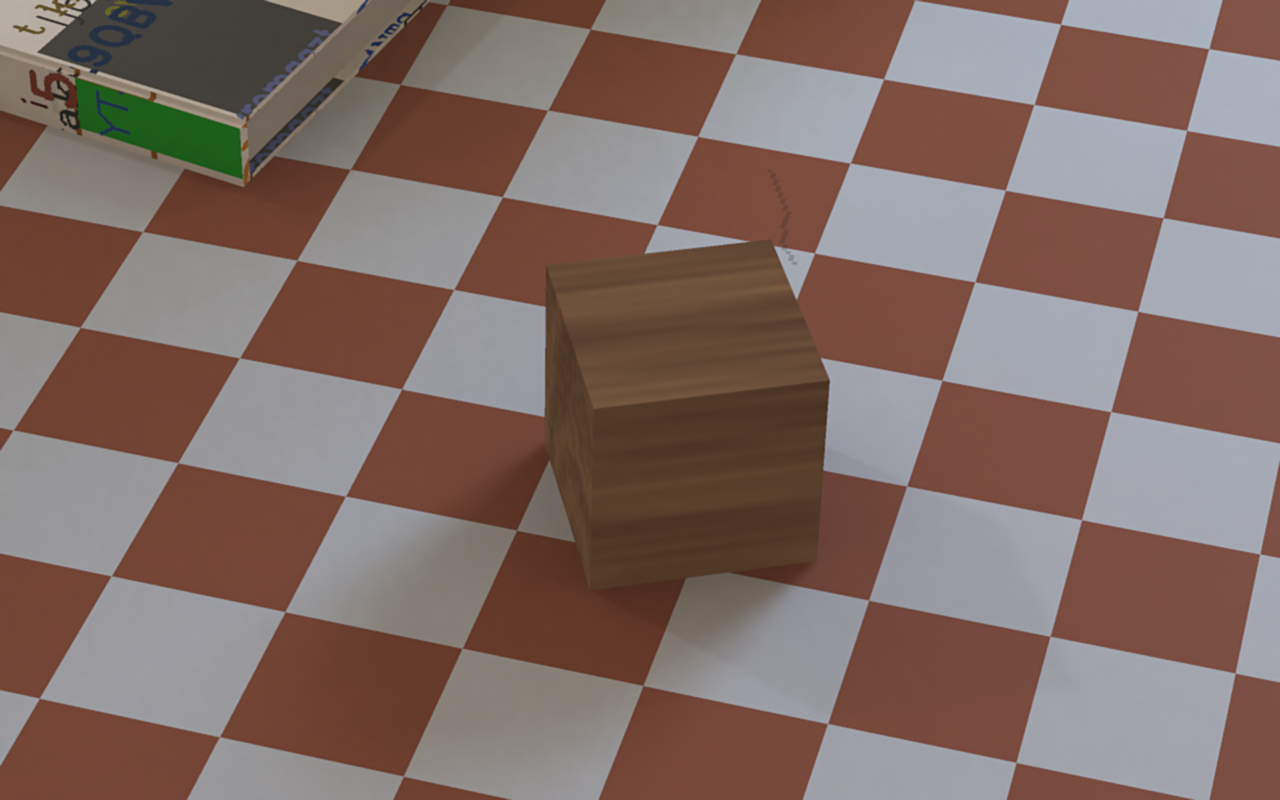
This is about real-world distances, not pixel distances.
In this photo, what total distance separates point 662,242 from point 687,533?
0.249 ft

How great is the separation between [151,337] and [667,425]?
9.3 centimetres

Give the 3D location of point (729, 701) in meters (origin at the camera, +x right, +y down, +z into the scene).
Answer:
(0.012, 0.039, 0.455)

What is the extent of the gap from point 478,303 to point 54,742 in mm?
105

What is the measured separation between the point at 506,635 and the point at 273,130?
11.8 cm

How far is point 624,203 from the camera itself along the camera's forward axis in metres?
0.539

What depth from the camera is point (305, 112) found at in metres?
0.554

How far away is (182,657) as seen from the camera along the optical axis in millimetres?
459

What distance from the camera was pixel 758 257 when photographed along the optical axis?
47.7 centimetres

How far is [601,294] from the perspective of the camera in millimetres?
470

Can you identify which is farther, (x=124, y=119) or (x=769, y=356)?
(x=124, y=119)

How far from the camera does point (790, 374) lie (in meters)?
0.458

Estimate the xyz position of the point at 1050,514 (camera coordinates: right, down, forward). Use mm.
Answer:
(56, 16, 485)

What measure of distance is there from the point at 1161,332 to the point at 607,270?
92mm

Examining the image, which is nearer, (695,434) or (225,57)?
(695,434)

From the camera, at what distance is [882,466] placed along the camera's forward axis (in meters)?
0.492

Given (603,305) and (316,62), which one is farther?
(316,62)

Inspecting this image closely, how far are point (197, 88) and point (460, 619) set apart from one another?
4.53 inches

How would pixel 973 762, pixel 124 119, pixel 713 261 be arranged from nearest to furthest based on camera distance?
pixel 973 762, pixel 713 261, pixel 124 119

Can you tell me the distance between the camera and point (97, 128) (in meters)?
0.547

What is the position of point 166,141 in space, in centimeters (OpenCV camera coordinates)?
(-7.3, -4.0, 54.2)

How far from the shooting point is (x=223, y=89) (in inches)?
21.25

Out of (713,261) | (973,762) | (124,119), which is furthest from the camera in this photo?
(124,119)
